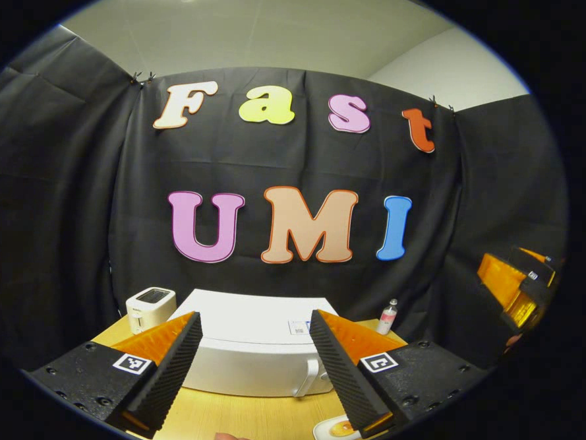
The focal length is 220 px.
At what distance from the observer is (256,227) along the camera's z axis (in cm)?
72.2

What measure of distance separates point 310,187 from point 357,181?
193mm

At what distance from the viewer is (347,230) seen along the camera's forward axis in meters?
0.774

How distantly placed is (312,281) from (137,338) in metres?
0.735

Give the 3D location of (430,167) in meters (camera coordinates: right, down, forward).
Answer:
(0.647, -0.265, 0.792)

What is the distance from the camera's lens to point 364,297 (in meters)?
0.798

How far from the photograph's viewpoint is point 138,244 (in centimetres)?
65.3

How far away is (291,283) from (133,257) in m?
0.640

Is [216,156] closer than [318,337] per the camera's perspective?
No

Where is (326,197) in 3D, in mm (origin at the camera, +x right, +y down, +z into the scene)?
(123, -91, 754)

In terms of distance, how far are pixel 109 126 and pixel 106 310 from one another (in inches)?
36.35

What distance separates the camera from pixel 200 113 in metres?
0.670

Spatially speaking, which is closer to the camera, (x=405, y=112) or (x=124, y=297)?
(x=124, y=297)

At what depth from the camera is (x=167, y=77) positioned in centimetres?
63.7

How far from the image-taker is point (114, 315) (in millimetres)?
598

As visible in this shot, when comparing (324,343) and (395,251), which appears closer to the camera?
(324,343)

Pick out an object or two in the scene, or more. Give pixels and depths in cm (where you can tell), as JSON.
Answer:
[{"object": "wooden table", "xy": [242, 420]}, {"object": "white toaster-like appliance", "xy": [149, 307], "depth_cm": 46.7}, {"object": "small bottle", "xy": [387, 316], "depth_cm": 65.0}, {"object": "white microwave", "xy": [255, 353]}]

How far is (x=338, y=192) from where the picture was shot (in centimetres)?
76.0
